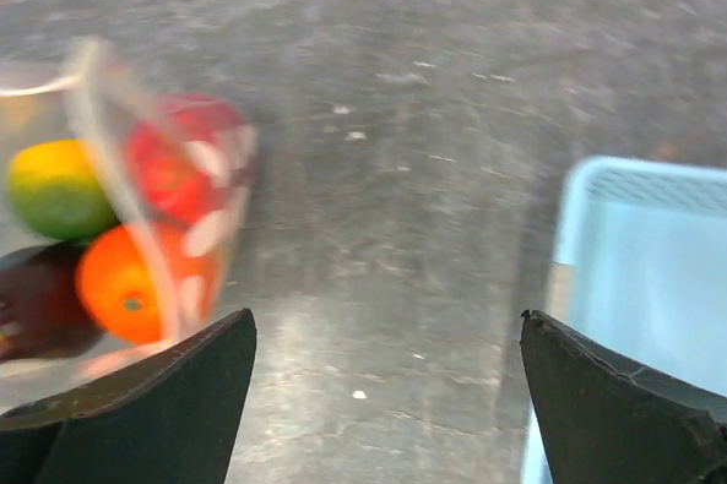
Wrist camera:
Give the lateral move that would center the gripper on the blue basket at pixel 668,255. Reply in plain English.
For the fingers to line up with the blue basket, the hand should shift 8.0 in to the right.

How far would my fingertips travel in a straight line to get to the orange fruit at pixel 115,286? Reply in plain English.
Right now, the orange fruit at pixel 115,286 is 7.5 in from the gripper tips.

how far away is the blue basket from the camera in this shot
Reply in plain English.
From where the picture was taken, the blue basket is about 13.5 in away.

